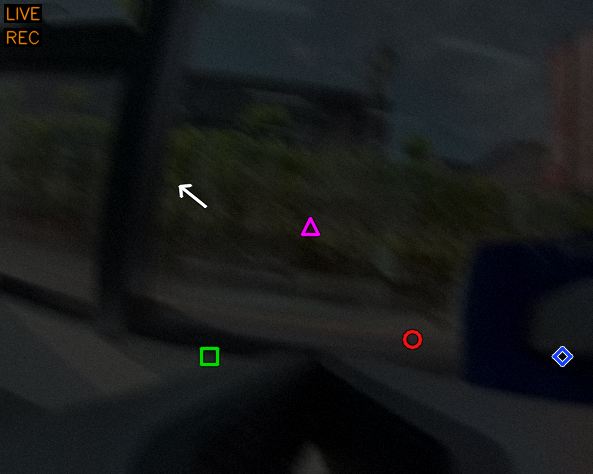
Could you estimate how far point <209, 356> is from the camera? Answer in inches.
26.6 in
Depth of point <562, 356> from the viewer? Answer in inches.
4.1 in
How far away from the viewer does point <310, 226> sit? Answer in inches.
29.7 in
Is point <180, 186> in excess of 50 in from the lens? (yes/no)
no
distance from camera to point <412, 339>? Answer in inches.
30.5 in
